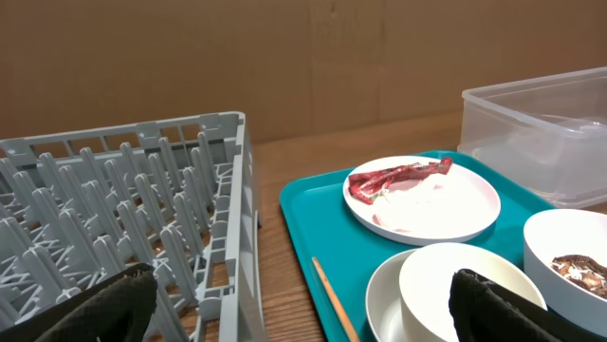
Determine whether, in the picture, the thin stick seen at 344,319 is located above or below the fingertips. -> below
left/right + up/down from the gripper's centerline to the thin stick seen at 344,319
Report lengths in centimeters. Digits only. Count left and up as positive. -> (-3.5, -15.5)
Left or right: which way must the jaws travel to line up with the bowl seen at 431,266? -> right
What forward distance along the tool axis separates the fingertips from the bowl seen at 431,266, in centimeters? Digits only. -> 8.2
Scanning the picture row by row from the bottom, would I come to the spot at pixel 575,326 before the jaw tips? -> yes
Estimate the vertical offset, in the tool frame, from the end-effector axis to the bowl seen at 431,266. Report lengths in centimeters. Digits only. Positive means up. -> -7.0
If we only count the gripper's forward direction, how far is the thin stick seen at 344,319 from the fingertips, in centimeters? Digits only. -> 10.9
